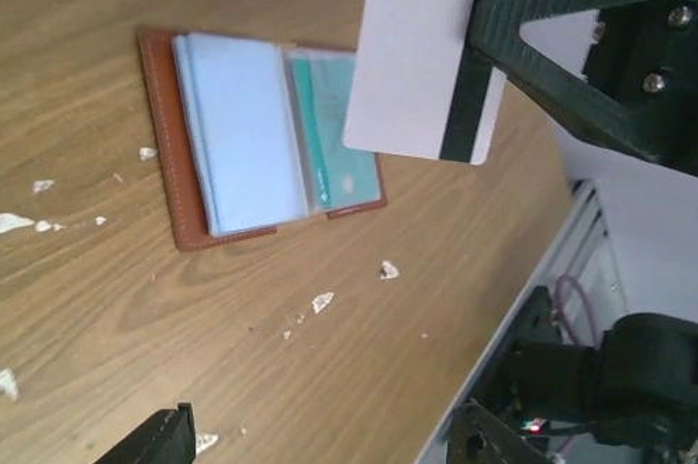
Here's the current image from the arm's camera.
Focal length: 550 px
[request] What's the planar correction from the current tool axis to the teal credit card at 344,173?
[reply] Right by 16 millimetres; down by 33 millimetres
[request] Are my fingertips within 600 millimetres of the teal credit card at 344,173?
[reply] Yes
